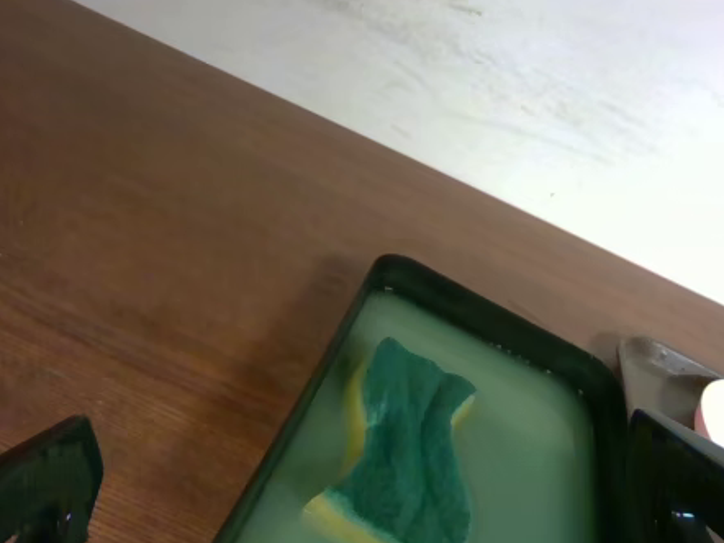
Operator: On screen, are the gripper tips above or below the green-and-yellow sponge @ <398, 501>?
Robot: above
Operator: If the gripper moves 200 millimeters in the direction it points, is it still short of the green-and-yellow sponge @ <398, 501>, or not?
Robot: no
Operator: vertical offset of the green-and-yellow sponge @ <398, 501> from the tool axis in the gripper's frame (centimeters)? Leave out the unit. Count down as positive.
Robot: 13.5
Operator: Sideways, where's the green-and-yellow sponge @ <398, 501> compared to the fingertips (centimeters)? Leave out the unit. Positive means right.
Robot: 1.6
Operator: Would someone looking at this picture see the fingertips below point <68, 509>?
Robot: no
